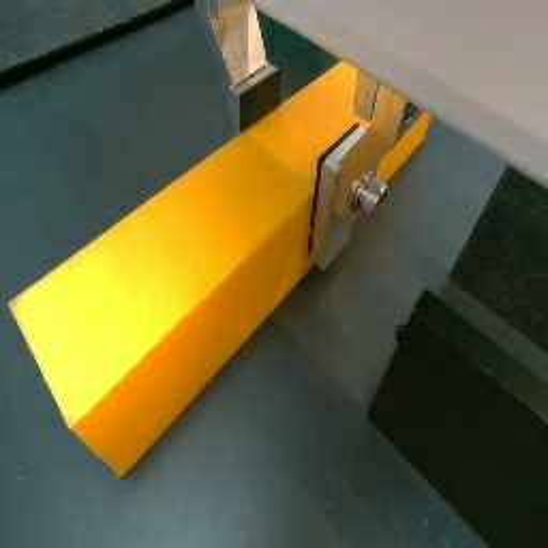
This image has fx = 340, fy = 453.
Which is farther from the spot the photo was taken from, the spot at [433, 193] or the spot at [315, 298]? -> The spot at [433, 193]
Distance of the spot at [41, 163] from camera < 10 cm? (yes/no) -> No
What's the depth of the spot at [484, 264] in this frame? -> About 13.0 cm
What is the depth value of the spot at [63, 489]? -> About 10.4 cm
